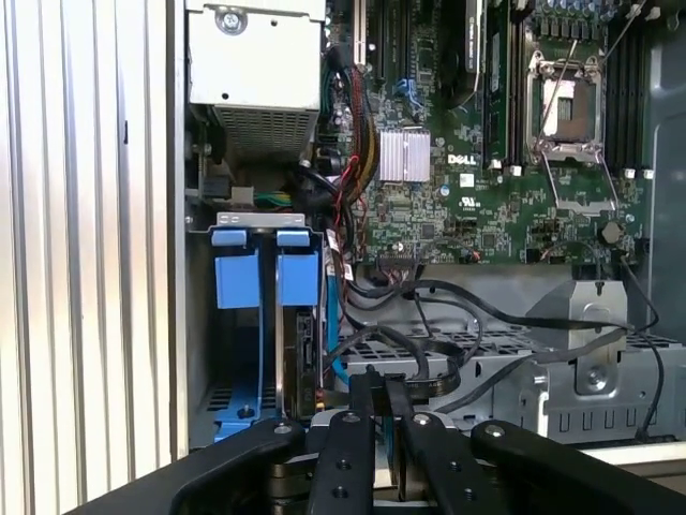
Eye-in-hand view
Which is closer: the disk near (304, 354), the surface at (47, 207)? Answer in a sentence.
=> In the comparison between the disk near (304, 354) and the surface at (47, 207), the closer to the camera is the disk near (304, 354).
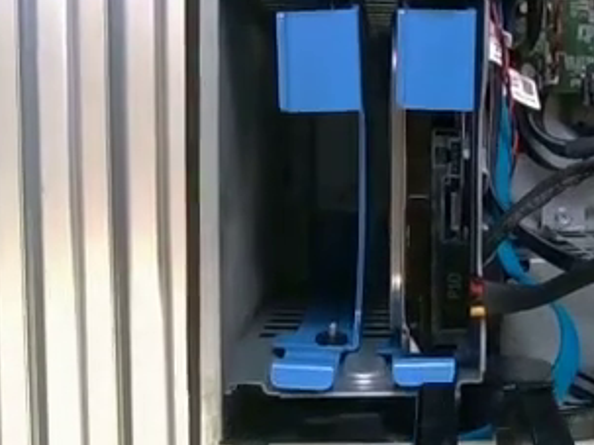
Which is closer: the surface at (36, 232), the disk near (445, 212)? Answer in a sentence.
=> In the comparison between the surface at (36, 232) and the disk near (445, 212), the closer to the camera is the disk near (445, 212).
